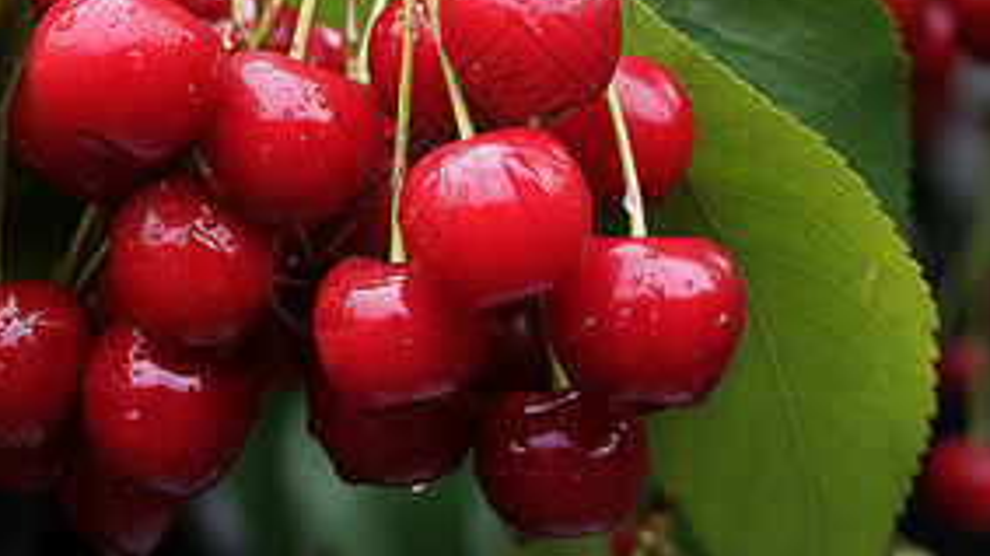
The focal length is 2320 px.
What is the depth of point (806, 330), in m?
0.310
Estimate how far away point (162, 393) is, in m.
0.280
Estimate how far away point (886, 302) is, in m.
0.301
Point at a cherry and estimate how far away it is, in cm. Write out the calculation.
Pixel: (648, 319)
Edge pixels: (550, 337), (743, 302)
Apparent size = √((743 - 550)² + (337 - 302)²) = 196 px
Actual size ≈ 2.3 cm
Distance = focal length × actual size / apparent size = 2320 × 2.3 / 196 = 27.2 cm
